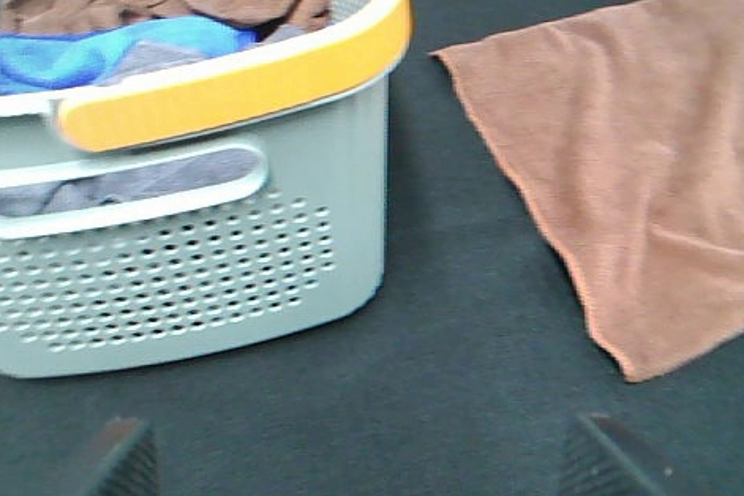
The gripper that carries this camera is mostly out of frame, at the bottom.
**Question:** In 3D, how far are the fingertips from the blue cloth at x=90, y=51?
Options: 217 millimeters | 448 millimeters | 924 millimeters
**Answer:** 448 millimeters

